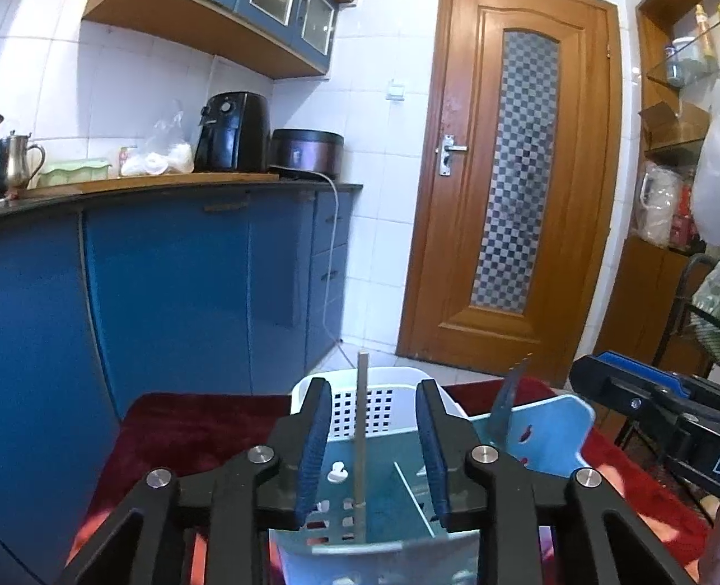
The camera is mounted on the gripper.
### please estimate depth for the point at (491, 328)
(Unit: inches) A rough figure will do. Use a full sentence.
The point at (491, 328) appears at a camera distance of 58 inches.

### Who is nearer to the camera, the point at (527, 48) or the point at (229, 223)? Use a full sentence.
Between the point at (527, 48) and the point at (229, 223), the one that comes first in depth is the point at (229, 223).

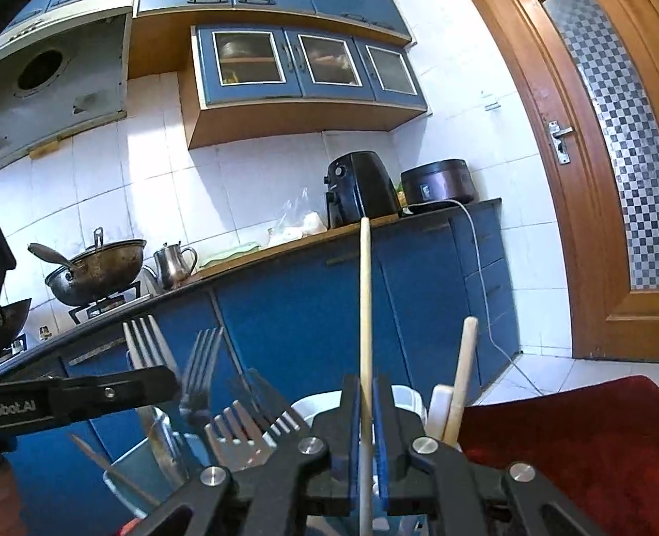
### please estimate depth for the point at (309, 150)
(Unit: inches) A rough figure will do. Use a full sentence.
The point at (309, 150) appears at a camera distance of 55 inches.

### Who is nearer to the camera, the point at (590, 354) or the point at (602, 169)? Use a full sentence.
Between the point at (590, 354) and the point at (602, 169), the one that comes first in depth is the point at (602, 169).

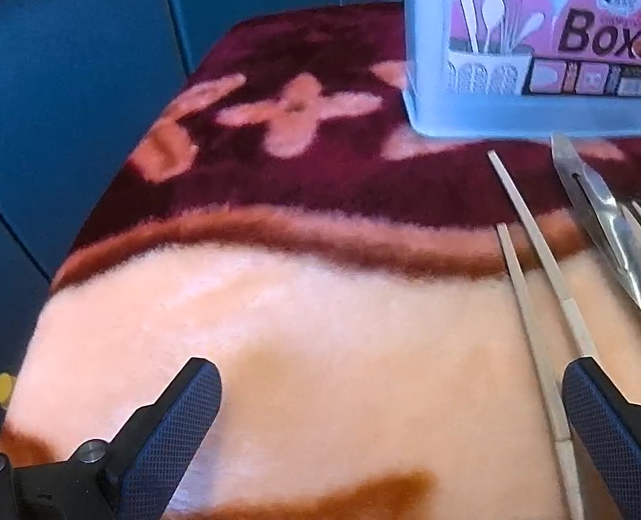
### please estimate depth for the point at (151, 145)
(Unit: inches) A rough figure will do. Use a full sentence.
The point at (151, 145) appears at a camera distance of 10 inches.

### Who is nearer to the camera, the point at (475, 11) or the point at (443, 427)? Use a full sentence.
Between the point at (475, 11) and the point at (443, 427), the one that comes first in depth is the point at (443, 427).

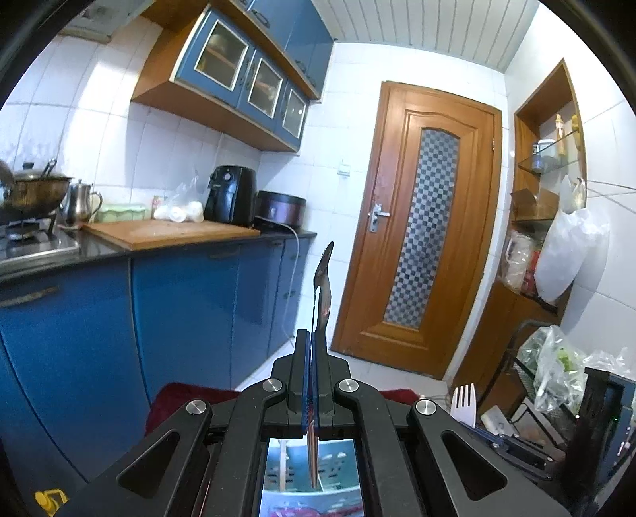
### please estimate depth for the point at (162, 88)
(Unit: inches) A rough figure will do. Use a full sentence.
The point at (162, 88) appears at a camera distance of 22 inches.

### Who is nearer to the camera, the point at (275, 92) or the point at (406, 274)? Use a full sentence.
Between the point at (275, 92) and the point at (406, 274), the one that comes first in depth is the point at (275, 92).

